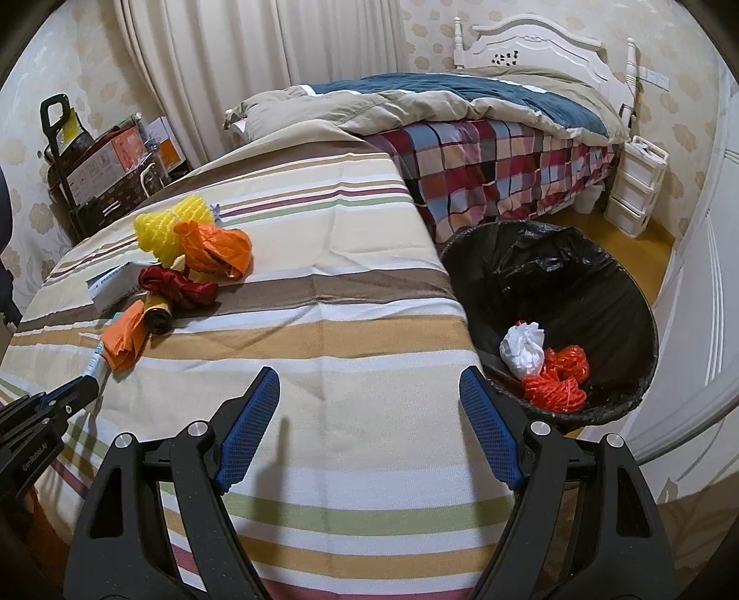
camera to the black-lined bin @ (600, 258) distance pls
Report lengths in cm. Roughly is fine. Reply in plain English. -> Maybe 28cm.
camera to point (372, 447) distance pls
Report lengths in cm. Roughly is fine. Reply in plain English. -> Maybe 11cm.
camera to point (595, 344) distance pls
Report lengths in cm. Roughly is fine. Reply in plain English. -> Maybe 27cm.
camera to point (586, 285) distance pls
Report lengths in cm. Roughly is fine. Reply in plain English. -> Maybe 30cm.
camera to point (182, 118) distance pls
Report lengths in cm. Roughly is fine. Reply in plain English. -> Maybe 128cm.
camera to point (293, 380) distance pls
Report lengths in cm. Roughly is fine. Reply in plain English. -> Maybe 14cm.
